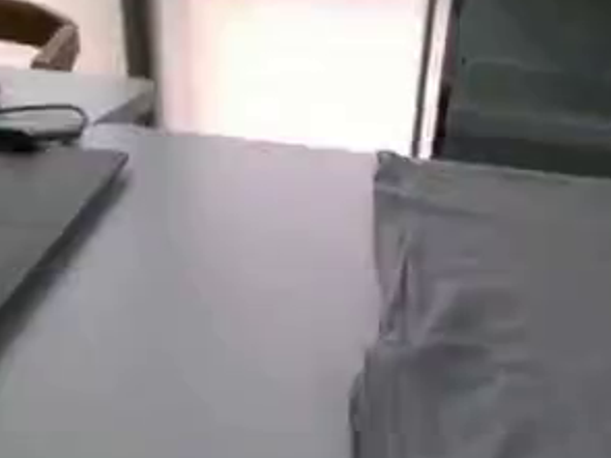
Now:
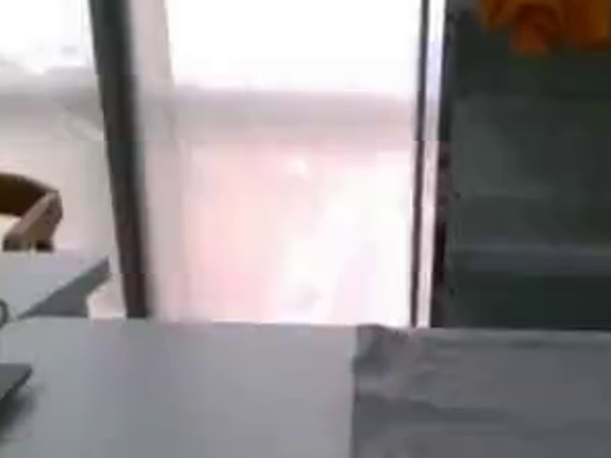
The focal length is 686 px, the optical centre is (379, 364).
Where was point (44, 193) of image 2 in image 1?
[62, 24]
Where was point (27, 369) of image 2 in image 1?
[125, 155]
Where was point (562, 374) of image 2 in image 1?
[536, 199]
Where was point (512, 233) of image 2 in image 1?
[512, 100]
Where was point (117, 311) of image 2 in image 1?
hidden
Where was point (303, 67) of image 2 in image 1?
out of view
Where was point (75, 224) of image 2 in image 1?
[87, 60]
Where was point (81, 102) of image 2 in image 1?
out of view
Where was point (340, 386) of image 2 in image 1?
[365, 191]
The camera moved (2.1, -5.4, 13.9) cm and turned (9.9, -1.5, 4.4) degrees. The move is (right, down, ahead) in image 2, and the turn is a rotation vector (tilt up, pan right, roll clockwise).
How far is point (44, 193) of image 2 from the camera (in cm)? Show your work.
Match in image 1: (62, 24)
Lens distortion: small
Without the rotation = (62, 24) rotated by (-9.9, 1.5, -4.4) degrees = (84, 186)
Disparity in x = 84 − 44 = 40 px
Pixels from centre = 84 − 379 = -295 px
Depth = (focal length × move right − pixels from centre × move ahead) / disparity = (686 × 2.1 − (-295) × 13.9) / 40 = (1440.6 − (-4100.5)) / 40 = 5541.1 / 40 = 138.5 cm
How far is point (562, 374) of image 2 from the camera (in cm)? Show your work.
Match in image 1: (536, 199)
Lens distortion: small
Without the rotation = (536, 199) rotated by (-9.9, 1.5, -4.4) degrees = (542, 308)
Disparity in y = 308 − 374 = -66 px
Pixels from centre = 308 − 364 = -56 px
Depth = (focal length × move down − pixels from centre × move ahead) / disparity = (686 × (-5.4) − (-56) × 13.9) / (-66) = (-3704.4 − (-778.4)) / (-66) = -2926 / (-66) = 44.3 cm
